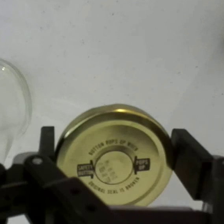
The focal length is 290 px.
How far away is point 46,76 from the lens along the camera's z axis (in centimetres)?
27.7

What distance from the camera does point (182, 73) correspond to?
282 mm

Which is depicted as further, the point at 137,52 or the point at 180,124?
the point at 180,124

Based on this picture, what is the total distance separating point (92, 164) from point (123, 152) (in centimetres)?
1.9

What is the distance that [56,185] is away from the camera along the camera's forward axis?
0.10 metres

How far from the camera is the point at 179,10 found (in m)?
0.26

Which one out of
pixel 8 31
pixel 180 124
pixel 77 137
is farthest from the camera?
pixel 180 124

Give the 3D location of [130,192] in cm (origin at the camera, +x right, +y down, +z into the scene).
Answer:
(1.0, 4.6, 17.0)

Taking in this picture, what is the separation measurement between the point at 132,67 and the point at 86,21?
6.0cm

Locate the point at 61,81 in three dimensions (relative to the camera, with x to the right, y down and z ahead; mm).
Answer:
(-50, -30, 280)

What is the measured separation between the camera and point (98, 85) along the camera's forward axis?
28.2 cm

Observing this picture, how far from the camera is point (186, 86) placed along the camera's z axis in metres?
0.29

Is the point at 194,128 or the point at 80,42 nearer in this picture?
the point at 80,42

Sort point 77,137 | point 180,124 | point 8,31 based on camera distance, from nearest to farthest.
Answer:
point 77,137
point 8,31
point 180,124

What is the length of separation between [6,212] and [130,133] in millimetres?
77

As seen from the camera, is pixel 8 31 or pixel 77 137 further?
pixel 8 31

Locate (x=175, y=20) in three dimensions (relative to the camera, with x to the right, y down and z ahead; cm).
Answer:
(5.4, -8.0, 26.5)

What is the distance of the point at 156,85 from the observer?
284 millimetres

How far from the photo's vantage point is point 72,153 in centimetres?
15.8

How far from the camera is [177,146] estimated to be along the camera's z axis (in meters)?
0.16

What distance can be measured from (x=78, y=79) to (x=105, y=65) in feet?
0.10

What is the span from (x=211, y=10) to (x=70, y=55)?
0.13 meters
